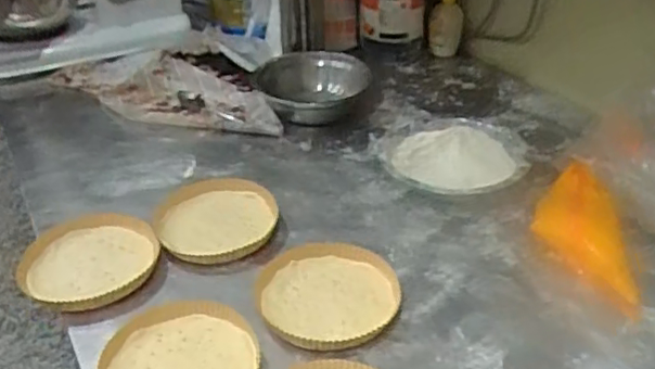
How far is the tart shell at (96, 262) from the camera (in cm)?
75.0
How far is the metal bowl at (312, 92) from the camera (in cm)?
108.1
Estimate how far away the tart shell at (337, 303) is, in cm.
70.1
